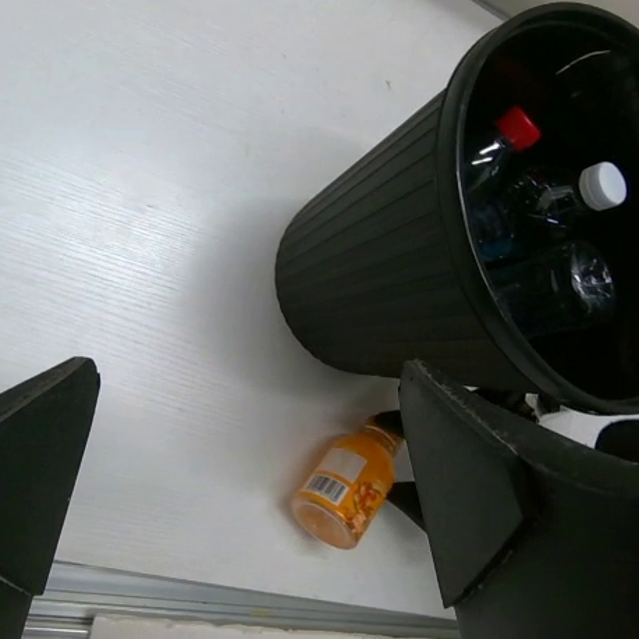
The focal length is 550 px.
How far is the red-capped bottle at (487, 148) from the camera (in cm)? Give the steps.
Real size ≈ 3.2 cm
Endpoints: (474, 136), (504, 164)
Size in the image = sqrt((504 - 474)^2 + (164 - 136)^2) = 41 px
Depth = focal length * real size / size in the image = 550 * 3.2 / 41 = 42.9 cm
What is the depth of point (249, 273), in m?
0.504
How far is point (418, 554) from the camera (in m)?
0.539
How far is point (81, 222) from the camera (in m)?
0.450
